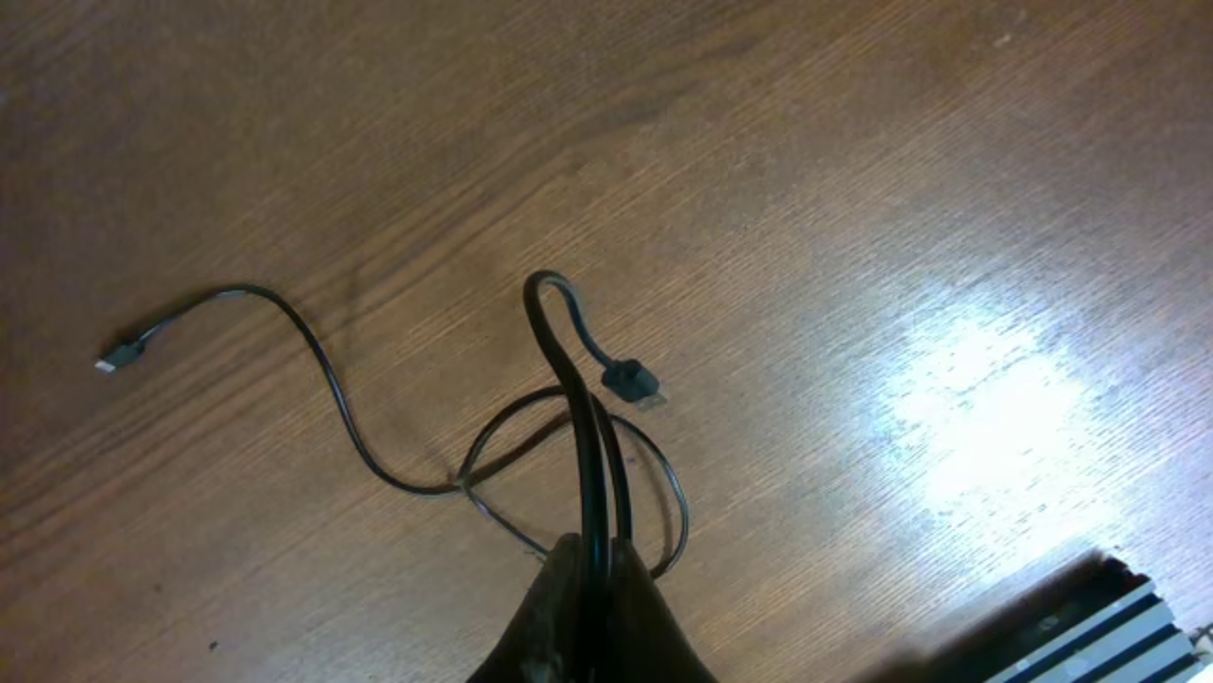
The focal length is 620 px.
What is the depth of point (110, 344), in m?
0.290
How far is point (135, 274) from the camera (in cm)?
28.6
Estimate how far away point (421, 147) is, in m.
0.281
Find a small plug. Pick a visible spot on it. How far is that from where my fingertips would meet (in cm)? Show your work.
Where the fingertips would meet: pixel (599, 566), depth ≈ 9.5 cm
Small plug: pixel (630, 380), depth ≈ 29.8 cm
Ahead = object depth − fingertip depth = 29.8 − 9.5 = 20.3 cm
Right of the fingertips ≈ 1.4 cm
Down from the fingertips ≈ -1.5 cm
Total distance = √(ahead² + right² + down²) = √(20.3² + 1.4² + (-1.5)²) = 20.4 cm
